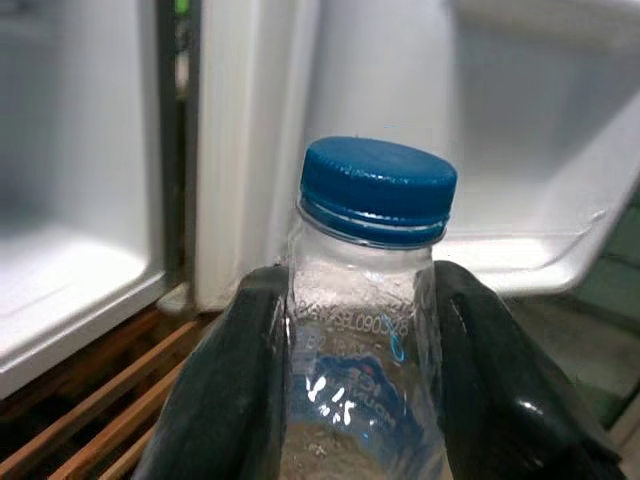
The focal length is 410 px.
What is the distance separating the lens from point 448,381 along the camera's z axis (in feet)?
0.245

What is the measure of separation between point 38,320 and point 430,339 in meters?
0.289

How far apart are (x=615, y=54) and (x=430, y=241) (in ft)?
1.029

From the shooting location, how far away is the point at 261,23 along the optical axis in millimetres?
196

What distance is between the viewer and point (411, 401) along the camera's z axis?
0.080m

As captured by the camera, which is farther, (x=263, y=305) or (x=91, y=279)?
(x=91, y=279)

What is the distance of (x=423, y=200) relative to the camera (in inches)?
2.68

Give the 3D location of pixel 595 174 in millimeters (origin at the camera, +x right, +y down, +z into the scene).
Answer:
(222, -54, 331)

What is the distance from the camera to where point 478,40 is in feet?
0.851

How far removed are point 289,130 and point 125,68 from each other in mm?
99

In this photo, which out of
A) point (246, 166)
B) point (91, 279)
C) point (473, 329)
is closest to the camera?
point (473, 329)

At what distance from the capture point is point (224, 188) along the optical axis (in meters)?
0.238

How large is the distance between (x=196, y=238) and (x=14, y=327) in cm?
13.4

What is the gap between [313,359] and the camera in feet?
0.258

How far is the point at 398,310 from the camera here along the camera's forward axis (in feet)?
0.259

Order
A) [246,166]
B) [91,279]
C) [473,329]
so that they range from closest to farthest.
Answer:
[473,329] < [246,166] < [91,279]

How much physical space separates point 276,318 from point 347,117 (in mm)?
207

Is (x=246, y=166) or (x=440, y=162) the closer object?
(x=440, y=162)

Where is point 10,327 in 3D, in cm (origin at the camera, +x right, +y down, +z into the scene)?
(-20.5, 5.7, 26.4)

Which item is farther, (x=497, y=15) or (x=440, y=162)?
(x=497, y=15)

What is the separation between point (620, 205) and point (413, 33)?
0.223 metres

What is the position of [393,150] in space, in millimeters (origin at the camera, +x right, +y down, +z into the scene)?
(14, -18, 82)

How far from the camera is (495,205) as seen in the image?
33.9 centimetres
